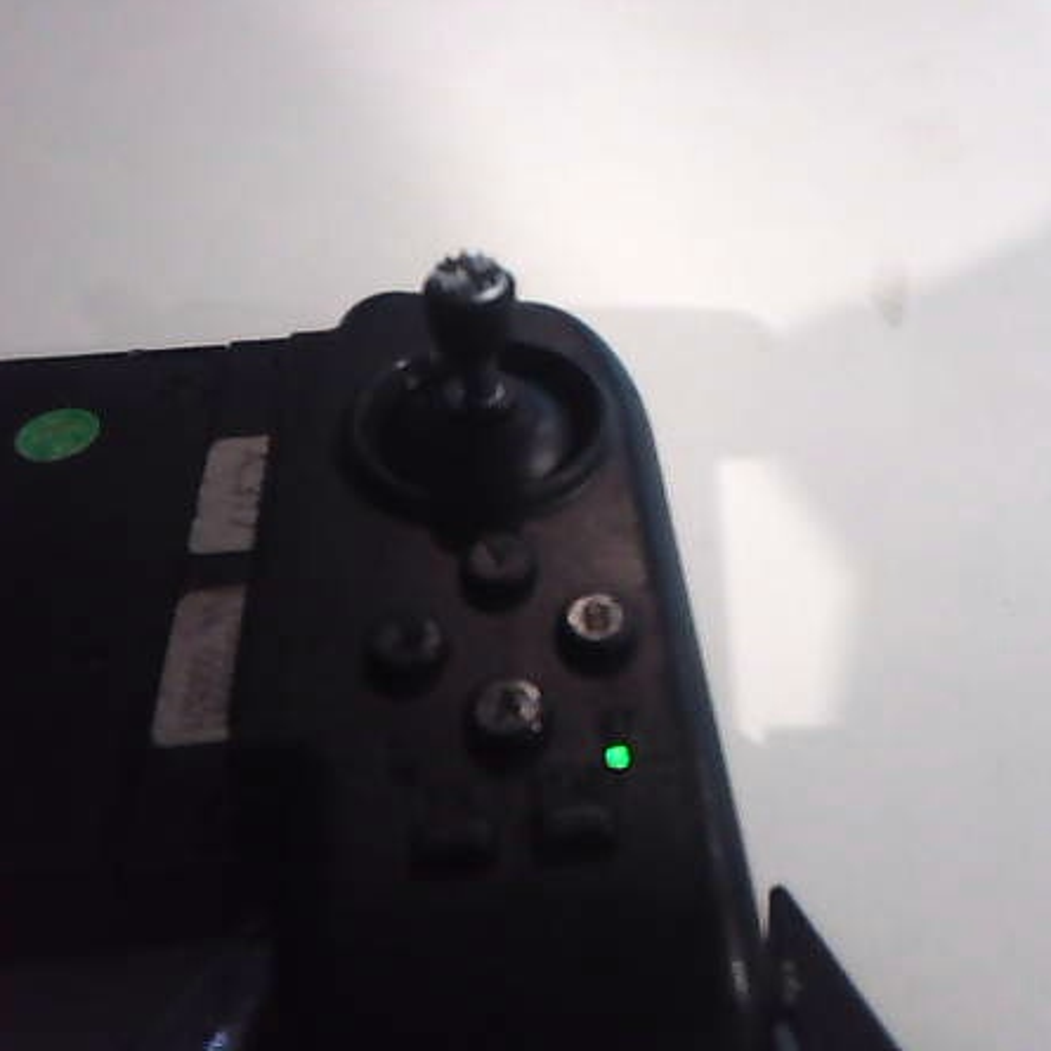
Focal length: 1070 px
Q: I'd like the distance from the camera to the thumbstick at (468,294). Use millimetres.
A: Looks like 106 millimetres.
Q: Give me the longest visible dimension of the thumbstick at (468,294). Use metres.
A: It's about 0.017 metres long.
